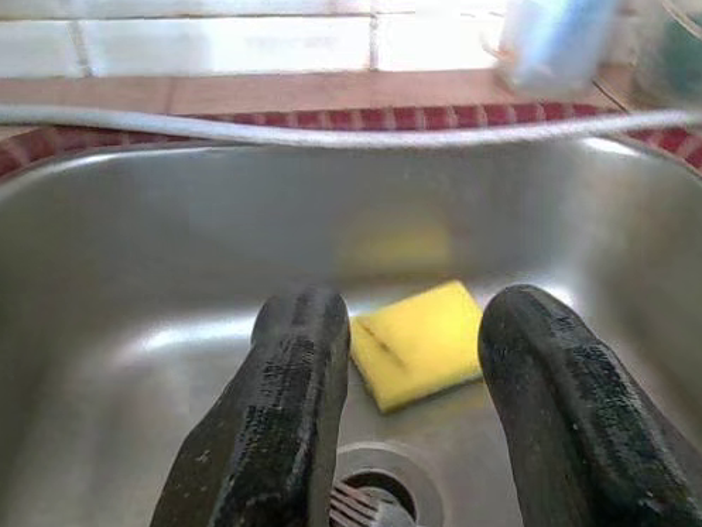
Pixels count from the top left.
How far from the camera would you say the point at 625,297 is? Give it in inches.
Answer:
14.4 inches
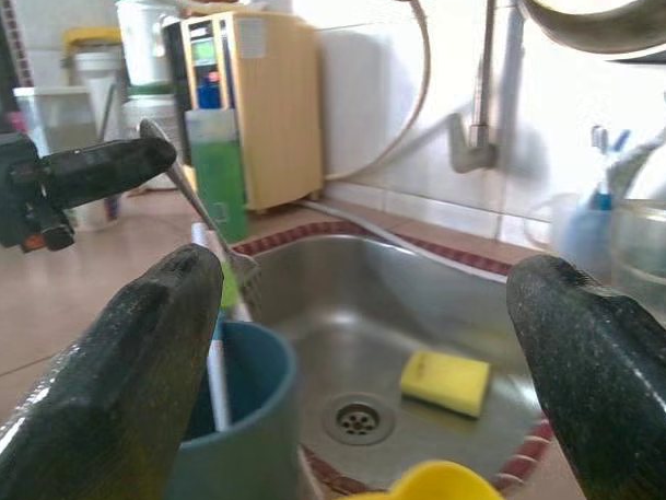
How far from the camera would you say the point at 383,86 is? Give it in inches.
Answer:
25.2 inches
